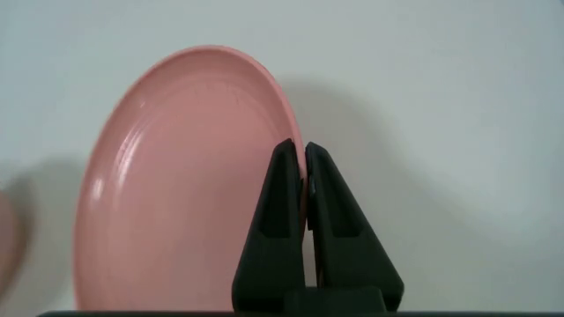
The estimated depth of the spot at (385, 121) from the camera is 166 mm.
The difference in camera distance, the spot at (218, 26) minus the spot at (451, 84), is 96 mm.
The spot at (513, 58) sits 156 mm from the camera.
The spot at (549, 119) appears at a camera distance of 137 mm.
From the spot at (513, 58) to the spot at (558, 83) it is 24 mm.
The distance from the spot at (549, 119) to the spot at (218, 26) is 243 mm.
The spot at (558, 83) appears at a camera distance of 142 mm.
